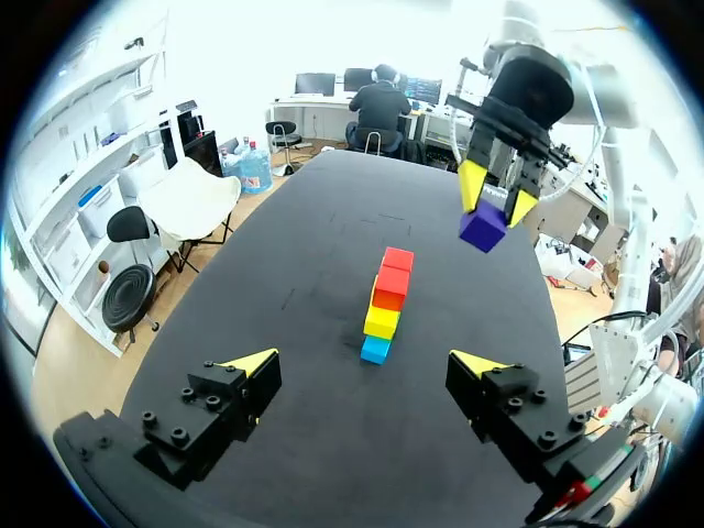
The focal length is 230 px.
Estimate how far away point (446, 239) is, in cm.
46.7
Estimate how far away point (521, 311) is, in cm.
35.2
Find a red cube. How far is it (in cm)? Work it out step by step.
Location: (392, 281)
Edges: (386, 308), (396, 268)
Size in the image = √((396 - 386)² + (308 - 268)²) = 41 px
Actual size ≈ 4.0 cm
Distance = focal length · actual size / size in the image = 230 · 4.0 / 41 = 22.4 cm
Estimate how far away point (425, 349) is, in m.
0.299
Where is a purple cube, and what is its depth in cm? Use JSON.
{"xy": [482, 226], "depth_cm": 16.0}
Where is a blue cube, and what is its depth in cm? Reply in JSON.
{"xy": [375, 349], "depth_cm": 26.4}
